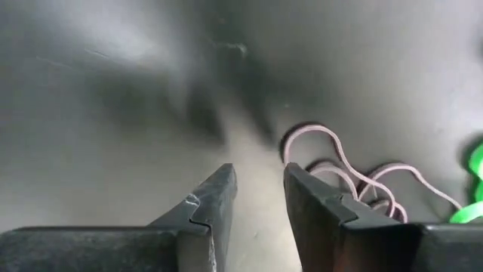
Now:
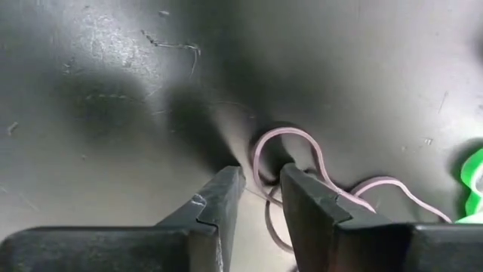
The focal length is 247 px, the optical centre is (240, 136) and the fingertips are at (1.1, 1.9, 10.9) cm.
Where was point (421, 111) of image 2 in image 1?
[430, 105]
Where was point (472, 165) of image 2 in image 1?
[479, 155]
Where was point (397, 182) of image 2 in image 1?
[411, 168]
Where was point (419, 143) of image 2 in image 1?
[429, 134]
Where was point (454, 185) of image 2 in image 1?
[464, 173]
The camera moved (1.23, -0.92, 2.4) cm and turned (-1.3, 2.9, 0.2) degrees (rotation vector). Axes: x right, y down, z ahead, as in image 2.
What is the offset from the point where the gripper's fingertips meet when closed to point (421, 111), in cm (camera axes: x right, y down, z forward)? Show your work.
In image 1: (430, 105)
Lens distortion: small
Corrected for the turn = (430, 105) rotated by (1.3, -2.9, -0.2) degrees = (411, 100)
Disparity in y = 100 - 111 = -11 px
Pixels from centre = 100 - 136 = -36 px
Depth = (focal length * move down - pixels from centre * move ahead) / disparity = (247 * (-0.92) - (-36) * 2.4) / (-11) = (-227.24 - (-86.4)) / (-11) = -140.84 / (-11) = 12.8 cm
Right of the camera = (x - centre x) * depth / focal length = (421 - 240) * 12.8 / 247 = 9.4 cm
Down from the camera = (y - centre y) * depth / focal length = (111 - 136) * 12.8 / 247 = -1.3 cm
Offset = (right, down, depth) - fingertips = (9.4, -1.3, 12.8) - (1.1, 1.9, 10.9) = (8.3, -3.2, 1.9) cm
Would the fingertips close on that exact spot? no
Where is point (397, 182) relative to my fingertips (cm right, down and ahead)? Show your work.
In image 1: (411, 168)
Lens distortion: small
Corrected for the turn = (411, 168) rotated by (1.3, -2.9, -0.2) degrees = (393, 161)
Disparity in y = 161 - 182 = -21 px
Pixels from centre = 161 - 136 = 25 px
Depth = (focal length * move down - pixels from centre * move ahead) / disparity = (247 * (-0.92) - 25 * 2.4) / (-21) = (-227.24 - 60) / (-21) = -287.24 / (-21) = 13.7 cm
Right of the camera = (x - centre x) * depth / focal length = (397 - 240) * 13.7 / 247 = 8.7 cm
Down from the camera = (y - centre y) * depth / focal length = (182 - 136) * 13.7 / 247 = 2.6 cm
Offset = (right, down, depth) - fingertips = (8.7, 2.6, 13.7) - (1.1, 1.9, 10.9) = (7.6, 0.7, 2.8) cm
Would the fingertips close on that exact spot? no
